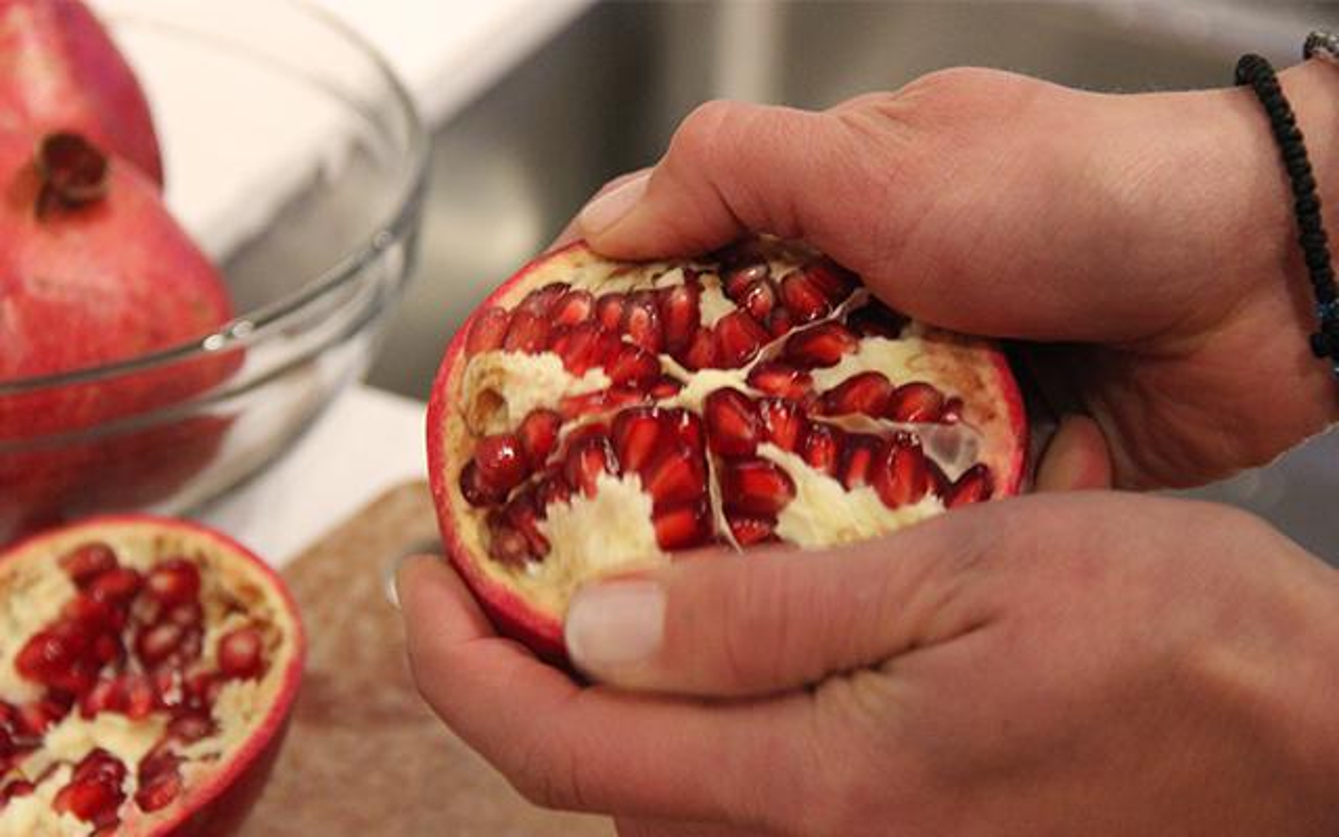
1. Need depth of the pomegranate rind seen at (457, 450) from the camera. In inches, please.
roughly 15.8 inches
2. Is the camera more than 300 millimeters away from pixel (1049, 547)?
yes
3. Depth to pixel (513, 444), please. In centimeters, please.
roughly 39.3 centimeters
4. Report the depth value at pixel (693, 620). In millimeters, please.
roughly 357 millimeters
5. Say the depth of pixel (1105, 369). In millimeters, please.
roughly 475 millimeters
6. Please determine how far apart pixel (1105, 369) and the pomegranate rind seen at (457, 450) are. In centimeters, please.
roughly 13.6 centimeters
